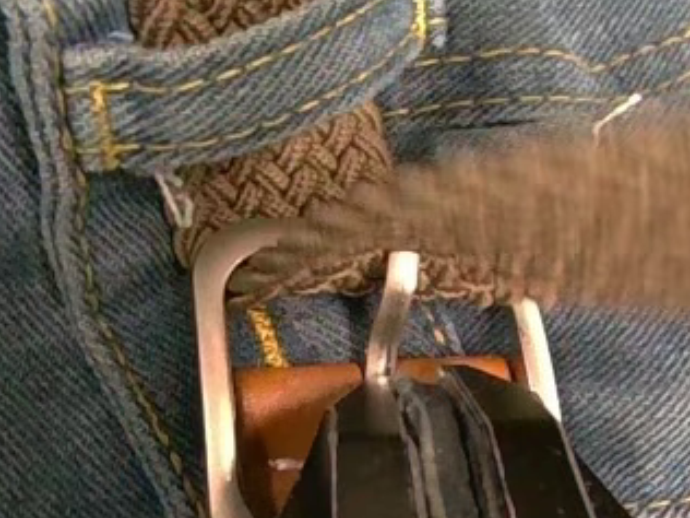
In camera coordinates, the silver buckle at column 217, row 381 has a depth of 4 inches.
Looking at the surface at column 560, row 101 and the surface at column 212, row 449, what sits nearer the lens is the surface at column 212, row 449.
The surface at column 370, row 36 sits 4 inches from the camera.
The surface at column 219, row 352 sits 4 inches from the camera.
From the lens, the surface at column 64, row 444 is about 4 inches away.
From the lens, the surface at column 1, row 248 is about 4 inches away.
